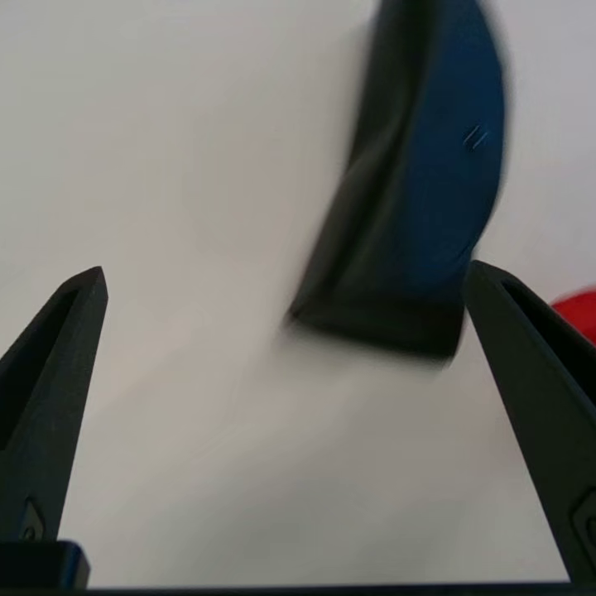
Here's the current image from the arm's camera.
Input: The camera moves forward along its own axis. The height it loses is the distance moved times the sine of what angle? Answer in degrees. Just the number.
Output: 69
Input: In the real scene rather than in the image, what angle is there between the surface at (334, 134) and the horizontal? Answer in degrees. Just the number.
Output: 0
